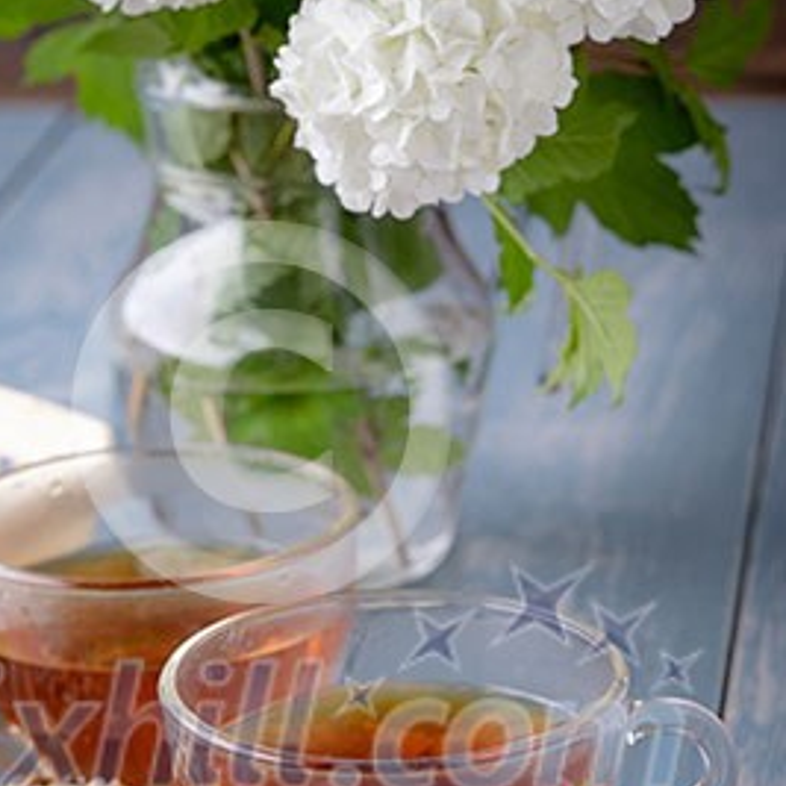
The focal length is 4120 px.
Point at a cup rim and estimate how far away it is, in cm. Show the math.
Position in the image: (390, 602)
Opposite edges: (160, 672), (619, 655)
Span in pixels = sqrt((619 - 160)**2 + (672 - 655)**2) = 459 px
True span ~ 10.0 cm
Depth = focal length * true span / span in pixels = 4120 * 10.0 / 459 = 89.8 cm
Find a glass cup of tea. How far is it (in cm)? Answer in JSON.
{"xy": [419, 781], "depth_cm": 86.3}
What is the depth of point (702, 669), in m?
1.048
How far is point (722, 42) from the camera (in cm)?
110.2
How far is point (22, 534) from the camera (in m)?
1.021
